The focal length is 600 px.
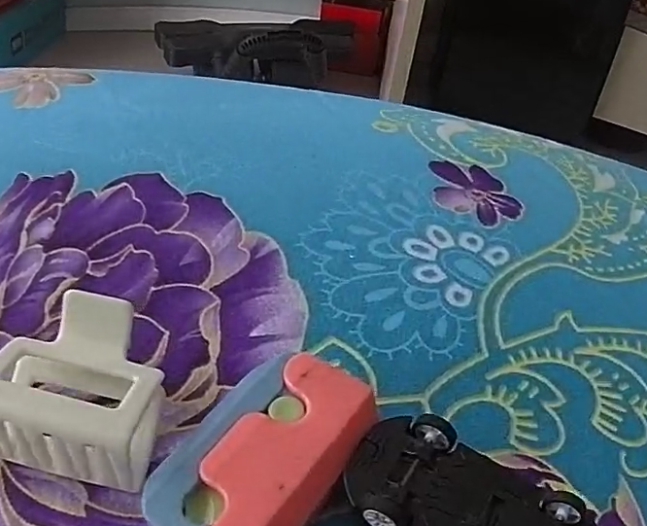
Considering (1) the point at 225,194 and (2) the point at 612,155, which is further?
(2) the point at 612,155

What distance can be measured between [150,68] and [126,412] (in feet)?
4.321

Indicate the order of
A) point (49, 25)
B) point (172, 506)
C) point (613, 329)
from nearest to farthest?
point (172, 506), point (613, 329), point (49, 25)

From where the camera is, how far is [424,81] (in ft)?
4.279

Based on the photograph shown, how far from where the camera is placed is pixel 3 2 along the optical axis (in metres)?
1.222

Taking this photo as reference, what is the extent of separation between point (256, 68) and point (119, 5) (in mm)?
599

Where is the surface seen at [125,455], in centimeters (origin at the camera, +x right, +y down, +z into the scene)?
(-5.0, 4.7, 13.9)

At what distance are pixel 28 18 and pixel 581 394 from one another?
1.552 m

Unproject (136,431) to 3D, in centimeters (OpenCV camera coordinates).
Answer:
(-4.8, 4.2, 14.3)

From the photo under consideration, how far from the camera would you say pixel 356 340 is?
0.205 meters

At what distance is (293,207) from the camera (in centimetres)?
25.4

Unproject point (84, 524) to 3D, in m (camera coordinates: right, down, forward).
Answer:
(-0.068, 0.071, 0.145)

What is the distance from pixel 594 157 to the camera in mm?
331

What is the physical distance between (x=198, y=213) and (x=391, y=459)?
138mm

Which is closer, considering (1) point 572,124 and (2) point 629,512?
(2) point 629,512

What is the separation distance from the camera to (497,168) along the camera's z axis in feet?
0.958

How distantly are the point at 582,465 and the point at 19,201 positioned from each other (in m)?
0.253

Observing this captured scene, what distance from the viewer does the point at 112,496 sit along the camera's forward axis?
15.4 cm

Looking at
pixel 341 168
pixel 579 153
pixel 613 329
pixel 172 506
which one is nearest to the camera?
pixel 172 506

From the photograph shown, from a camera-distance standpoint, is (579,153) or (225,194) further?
(579,153)

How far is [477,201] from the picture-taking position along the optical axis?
0.885 feet

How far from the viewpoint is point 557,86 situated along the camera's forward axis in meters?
1.132

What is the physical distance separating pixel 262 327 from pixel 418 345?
0.055 m
